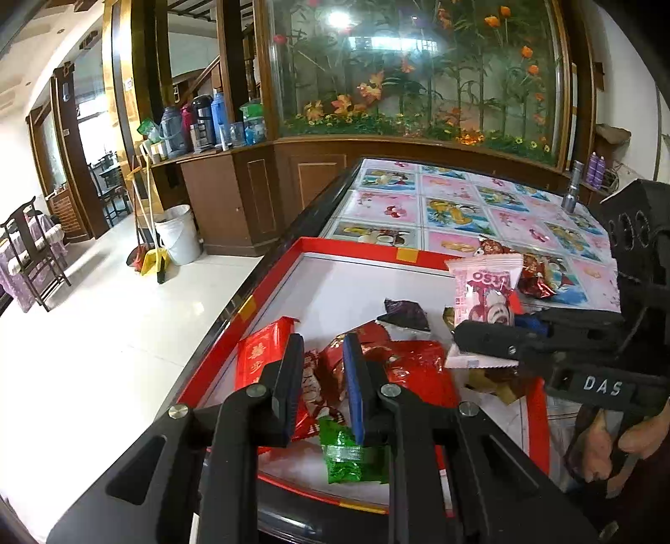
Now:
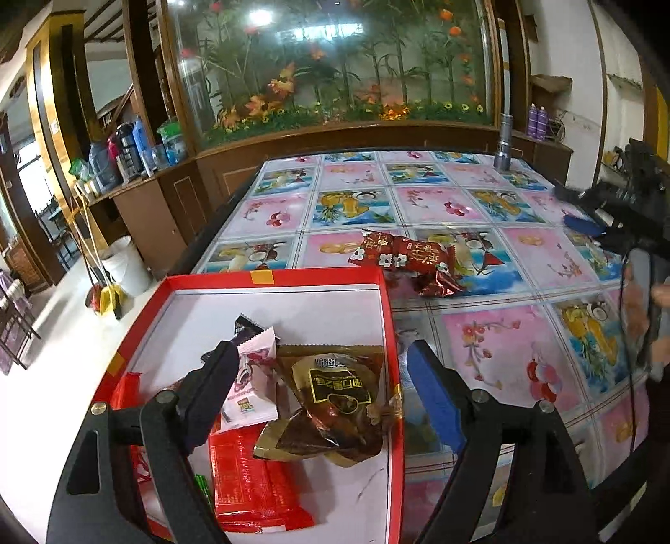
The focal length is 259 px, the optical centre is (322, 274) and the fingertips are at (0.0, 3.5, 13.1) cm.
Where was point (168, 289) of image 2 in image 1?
[299, 249]
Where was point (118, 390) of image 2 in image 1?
[271, 331]
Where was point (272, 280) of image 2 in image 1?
[415, 259]
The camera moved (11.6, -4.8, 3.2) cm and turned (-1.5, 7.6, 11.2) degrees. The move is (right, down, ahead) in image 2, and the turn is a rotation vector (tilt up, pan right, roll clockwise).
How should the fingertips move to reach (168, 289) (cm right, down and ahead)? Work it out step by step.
Match in image 1: (299, 249)
Lens distortion: too large to triangulate
Estimated depth ≈ 28.3 cm
Right of the camera ≈ -19.3 cm
Down from the camera ≈ 1.9 cm
Offset = (right, down, depth) - fingertips = (-19.3, 1.9, 28.3) - (0.0, 3.5, 13.1) = (-19.3, -1.6, 15.2) cm
Between the fingers? no
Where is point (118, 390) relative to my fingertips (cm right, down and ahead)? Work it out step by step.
Match in image 1: (271, 331)
Lens distortion: too large to triangulate
Estimated depth ≈ 15.0 cm
Right of the camera ≈ -17.2 cm
Down from the camera ≈ 9.8 cm
Offset = (right, down, depth) - fingertips = (-17.2, 9.8, 15.0) - (0.0, 3.5, 13.1) = (-17.2, 6.3, 1.9) cm
Between the fingers? no
